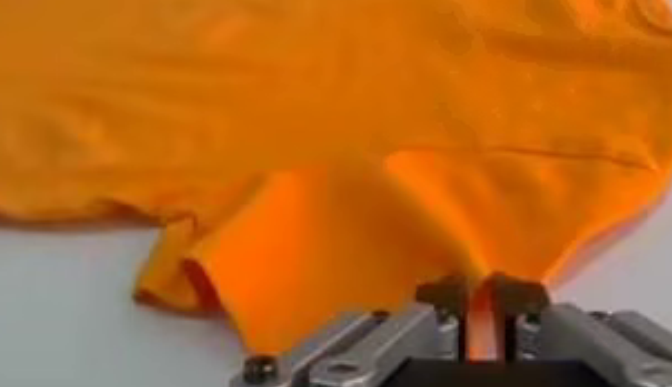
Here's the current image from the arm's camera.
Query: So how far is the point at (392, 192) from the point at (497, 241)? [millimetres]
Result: 42 millimetres
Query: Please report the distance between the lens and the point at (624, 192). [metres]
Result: 0.252 metres
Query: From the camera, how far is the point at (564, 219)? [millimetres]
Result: 249 millimetres
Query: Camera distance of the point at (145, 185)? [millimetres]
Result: 328 millimetres
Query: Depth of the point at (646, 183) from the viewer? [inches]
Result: 10.0 inches
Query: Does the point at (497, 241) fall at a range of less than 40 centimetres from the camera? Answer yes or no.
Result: yes
